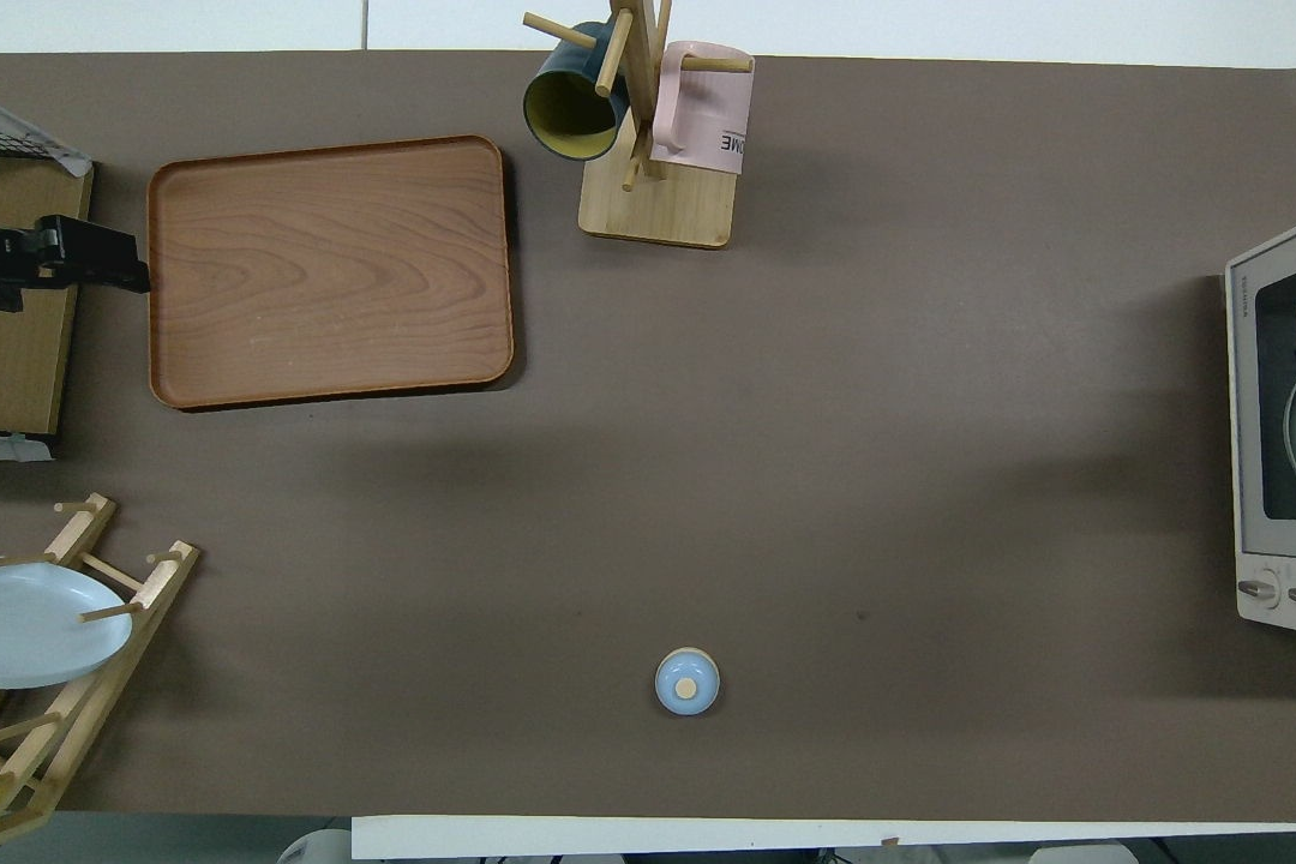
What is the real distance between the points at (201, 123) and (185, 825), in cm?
136.2
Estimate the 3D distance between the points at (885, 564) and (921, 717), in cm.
15.6
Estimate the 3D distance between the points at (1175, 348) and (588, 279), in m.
0.62
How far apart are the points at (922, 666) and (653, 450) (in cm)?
35.2
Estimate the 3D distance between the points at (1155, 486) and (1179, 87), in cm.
43.2
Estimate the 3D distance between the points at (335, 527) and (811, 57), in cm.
70.3
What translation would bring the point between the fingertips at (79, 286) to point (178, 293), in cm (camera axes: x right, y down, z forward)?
-11.8, -4.3, 28.4
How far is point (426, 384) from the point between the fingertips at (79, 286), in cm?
31.6
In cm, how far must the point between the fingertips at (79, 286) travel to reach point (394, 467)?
32.5
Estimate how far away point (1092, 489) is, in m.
0.85
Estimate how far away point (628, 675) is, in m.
0.83
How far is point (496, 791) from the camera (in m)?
0.82
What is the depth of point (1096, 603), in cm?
84.1
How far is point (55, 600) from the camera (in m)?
0.79
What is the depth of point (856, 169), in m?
0.88
